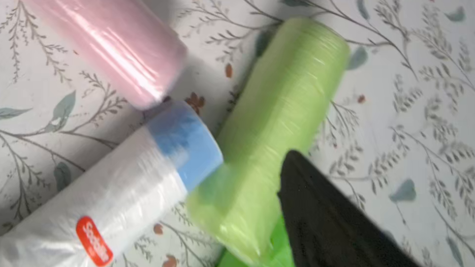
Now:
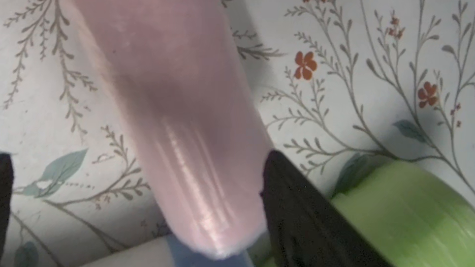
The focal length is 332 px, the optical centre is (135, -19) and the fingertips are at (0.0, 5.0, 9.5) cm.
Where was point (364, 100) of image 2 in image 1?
out of view
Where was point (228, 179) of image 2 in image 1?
[142, 52]
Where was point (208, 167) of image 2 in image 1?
[128, 50]
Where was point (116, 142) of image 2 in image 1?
[92, 79]
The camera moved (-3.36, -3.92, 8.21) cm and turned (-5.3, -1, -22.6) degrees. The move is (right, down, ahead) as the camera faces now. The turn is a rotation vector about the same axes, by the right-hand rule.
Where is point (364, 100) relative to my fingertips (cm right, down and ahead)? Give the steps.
In image 1: out of view, so can't triangulate
Depth by eye ≈ 17.6 cm
Right of the camera ≈ 12.2 cm
Down from the camera ≈ 5.9 cm
From the fingertips = (right, down, depth) − fingertips = (12.2, 5.9, 17.6) − (0.0, 5.0, 9.5) = (12.2, 0.9, 8.1) cm
Is that point where the fingertips would close? no
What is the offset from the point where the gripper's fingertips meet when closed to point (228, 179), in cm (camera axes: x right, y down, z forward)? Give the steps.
In image 1: (142, 52)
Lens distortion: small
Corrected for the turn = (142, 52) rotated by (5.3, 1, 22.6) degrees = (126, 20)
Disparity in y = 20 − 179 = -159 px
Pixels from centre = 20 − (-19) = 39 px
Depth = (focal length × move down − pixels from centre × move ahead) ÷ disparity = (332 × (-3.92) − 39 × 8.21) ÷ (-159) = (-1301.44 − 320.19) ÷ (-159) = -1621.63 ÷ (-159) = 10.2 cm
Right of the camera ≈ 2.8 cm
Down from the camera ≈ 5.7 cm
From the fingertips = (right, down, depth) − fingertips = (2.8, 5.7, 10.2) − (0.0, 5.0, 9.5) = (2.8, 0.7, 0.7) cm
Is that point where the fingertips would close? maybe
